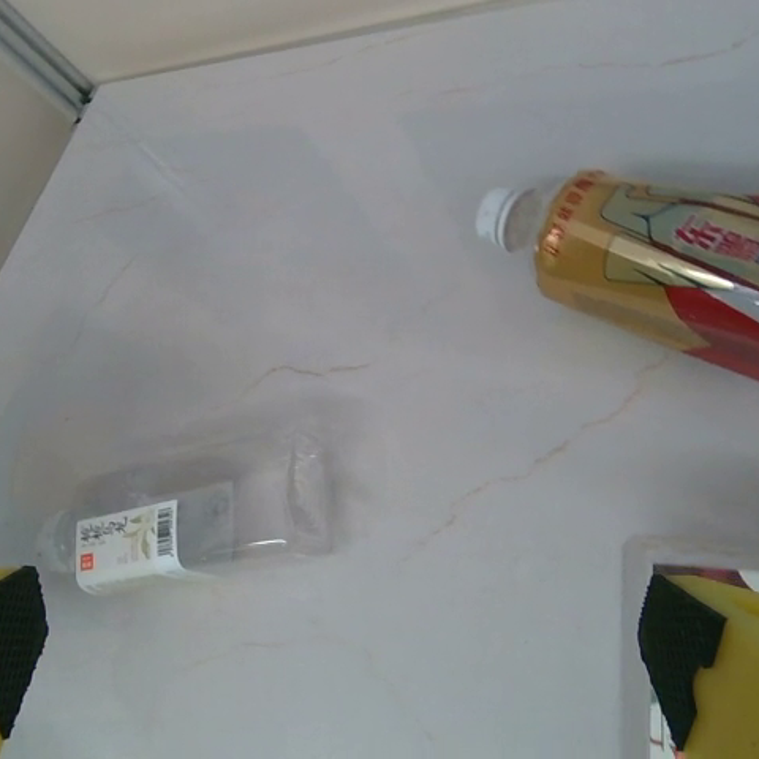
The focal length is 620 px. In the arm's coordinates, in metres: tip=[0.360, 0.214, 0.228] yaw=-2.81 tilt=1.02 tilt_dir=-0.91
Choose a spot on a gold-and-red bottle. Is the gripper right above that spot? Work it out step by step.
Gold-and-red bottle: at (728, 280)
Where the gripper would land: (574, 661)
Error right in the picture: about 0.086 m
Error up in the picture: about 0.126 m
Picture right, in the arm's axes = (cos(yaw), sin(yaw)) = (cos(-2.81), sin(-2.81)) = (-0.946, -0.326)
Picture up, in the arm's axes = (-sin(yaw), cos(yaw)) = (0.326, -0.946)
Move = error right * picture right + error up * picture up = 0.086 * (-0.946, -0.326) + 0.126 * (0.326, -0.946) = (-0.040, -0.147) m
Goal = tip + move = (0.360, 0.214) + (-0.040, -0.147) = (0.320, 0.067) m
Length of the move = sqrt((-0.040)^2 + (-0.147)^2) = 0.152 m
Lined up (within 0.02 m)? 0.152 >= 0.02, so no
